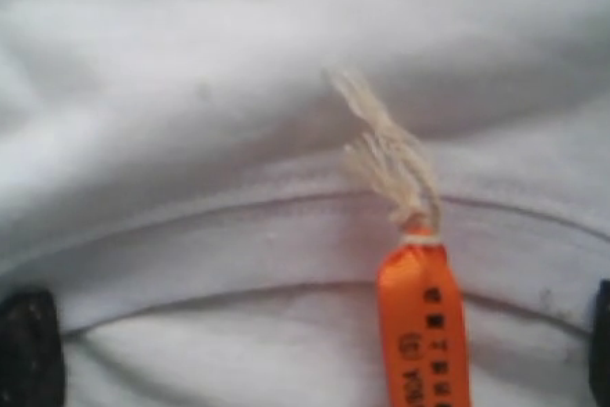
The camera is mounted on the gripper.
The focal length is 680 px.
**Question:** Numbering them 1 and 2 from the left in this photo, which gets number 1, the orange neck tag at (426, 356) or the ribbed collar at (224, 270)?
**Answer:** the ribbed collar

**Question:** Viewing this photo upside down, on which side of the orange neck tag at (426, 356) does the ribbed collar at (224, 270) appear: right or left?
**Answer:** right

